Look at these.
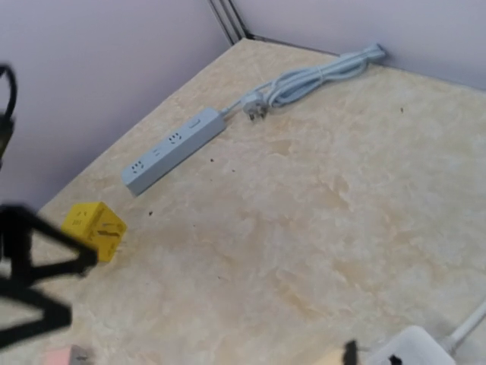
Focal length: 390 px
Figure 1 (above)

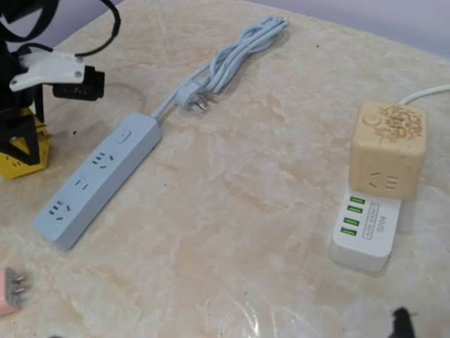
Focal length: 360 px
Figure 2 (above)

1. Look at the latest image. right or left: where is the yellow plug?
Right
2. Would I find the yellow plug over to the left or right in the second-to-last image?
Left
